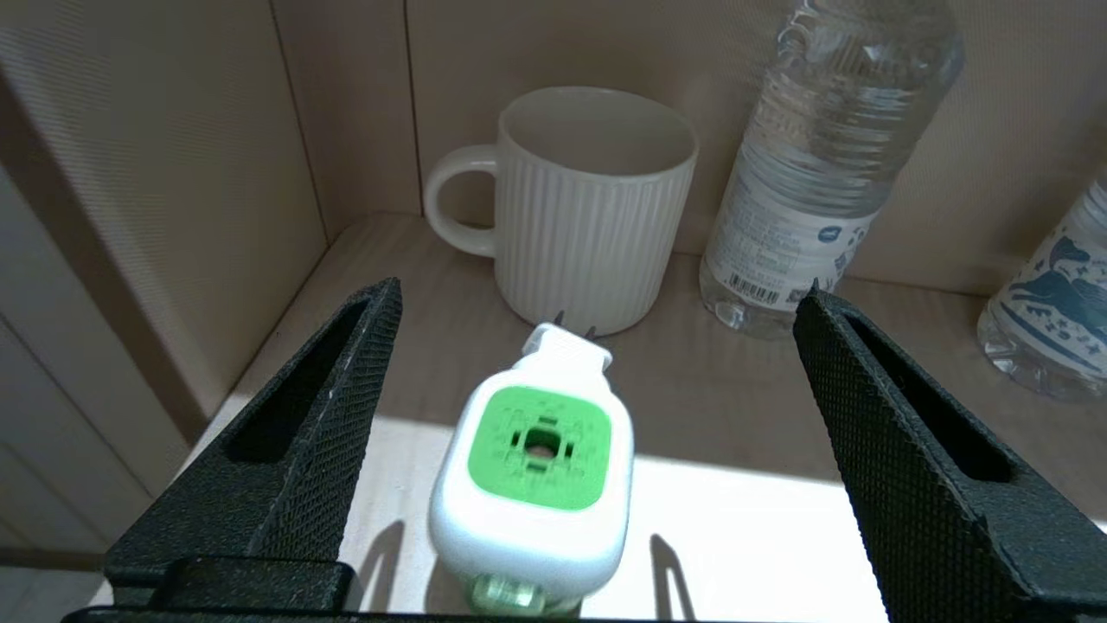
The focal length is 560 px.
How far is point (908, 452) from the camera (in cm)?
8.6
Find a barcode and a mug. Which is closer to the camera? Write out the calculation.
Barcode: at (755, 289), depth ~ 29.0 cm
Mug: at (588, 208), depth ~ 24.7 cm
Depths: 24.7 < 29.0
Closer: mug
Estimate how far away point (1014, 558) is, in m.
0.067
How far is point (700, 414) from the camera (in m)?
0.268
